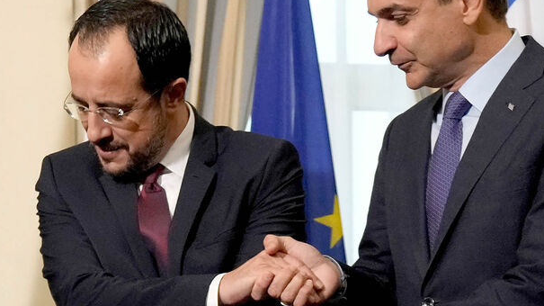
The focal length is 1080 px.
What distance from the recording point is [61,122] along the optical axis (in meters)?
4.22

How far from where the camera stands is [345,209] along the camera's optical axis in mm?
4622

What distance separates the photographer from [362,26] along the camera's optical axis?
476 centimetres

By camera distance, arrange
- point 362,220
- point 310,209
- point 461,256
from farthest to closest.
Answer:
point 362,220 > point 310,209 > point 461,256

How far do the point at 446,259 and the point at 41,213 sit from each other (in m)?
0.99

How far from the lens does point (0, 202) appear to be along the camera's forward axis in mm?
4152

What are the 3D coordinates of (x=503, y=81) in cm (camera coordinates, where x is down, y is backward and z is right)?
(-15, -238, 50)

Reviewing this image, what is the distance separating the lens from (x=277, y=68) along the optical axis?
4049 millimetres

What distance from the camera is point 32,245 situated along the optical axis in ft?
13.7

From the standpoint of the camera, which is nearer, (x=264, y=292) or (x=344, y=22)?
(x=264, y=292)

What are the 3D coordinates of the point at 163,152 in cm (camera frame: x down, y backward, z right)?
(0, -258, -26)

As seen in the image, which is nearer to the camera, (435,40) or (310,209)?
(435,40)

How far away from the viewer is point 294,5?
4.10m

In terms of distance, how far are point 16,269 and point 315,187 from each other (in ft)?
4.02

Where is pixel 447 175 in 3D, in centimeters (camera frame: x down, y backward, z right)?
(5, -241, 39)

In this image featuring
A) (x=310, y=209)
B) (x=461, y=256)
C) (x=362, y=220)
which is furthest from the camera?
(x=362, y=220)

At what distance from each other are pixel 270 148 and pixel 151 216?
0.33 metres

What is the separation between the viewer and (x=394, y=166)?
8.45 ft

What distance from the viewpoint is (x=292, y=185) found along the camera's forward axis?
262 centimetres

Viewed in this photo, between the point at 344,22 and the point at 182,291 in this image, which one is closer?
the point at 182,291

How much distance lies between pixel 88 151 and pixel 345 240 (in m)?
2.12

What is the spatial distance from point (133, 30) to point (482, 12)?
80 cm

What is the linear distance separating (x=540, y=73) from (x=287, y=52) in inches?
69.6
